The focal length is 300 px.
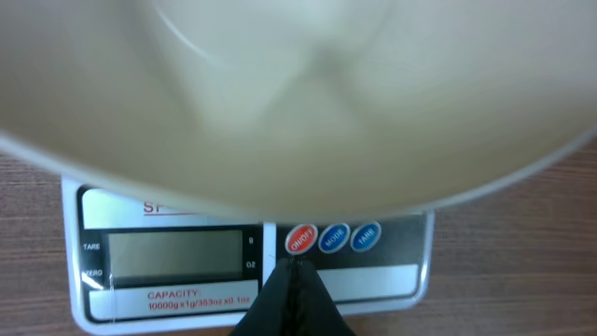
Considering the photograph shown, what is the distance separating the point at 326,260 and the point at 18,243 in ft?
0.426

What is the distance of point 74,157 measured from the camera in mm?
37

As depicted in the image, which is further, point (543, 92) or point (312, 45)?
point (312, 45)

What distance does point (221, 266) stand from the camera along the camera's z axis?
12.2 cm

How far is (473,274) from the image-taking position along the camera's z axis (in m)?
0.167

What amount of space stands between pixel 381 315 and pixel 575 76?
0.137m

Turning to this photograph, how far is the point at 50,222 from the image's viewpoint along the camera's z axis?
127 millimetres

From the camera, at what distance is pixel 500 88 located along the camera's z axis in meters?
0.068

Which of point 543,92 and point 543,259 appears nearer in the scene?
point 543,92

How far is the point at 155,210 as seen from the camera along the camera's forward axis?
11.4cm

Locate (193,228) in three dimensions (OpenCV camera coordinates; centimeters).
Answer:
(-4.1, 2.3, 11.8)

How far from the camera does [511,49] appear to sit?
0.243 ft

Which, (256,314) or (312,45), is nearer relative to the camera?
(256,314)

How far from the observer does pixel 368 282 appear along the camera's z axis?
136 millimetres

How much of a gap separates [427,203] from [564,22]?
0.060 metres

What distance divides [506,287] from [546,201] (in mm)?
55

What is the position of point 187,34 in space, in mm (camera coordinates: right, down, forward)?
(-40, -48, 107)

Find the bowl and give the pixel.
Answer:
(279, 93)
